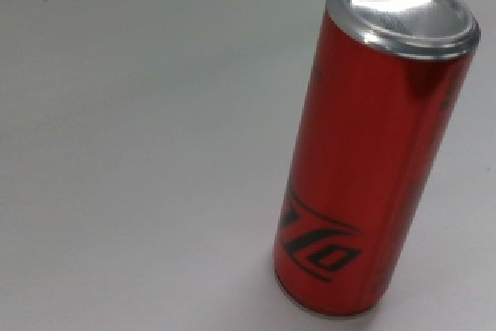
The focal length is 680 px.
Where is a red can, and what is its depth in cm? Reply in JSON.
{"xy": [397, 44], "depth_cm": 21.5}
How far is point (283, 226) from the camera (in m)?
0.28
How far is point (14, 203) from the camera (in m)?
0.32
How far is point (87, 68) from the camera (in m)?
0.40
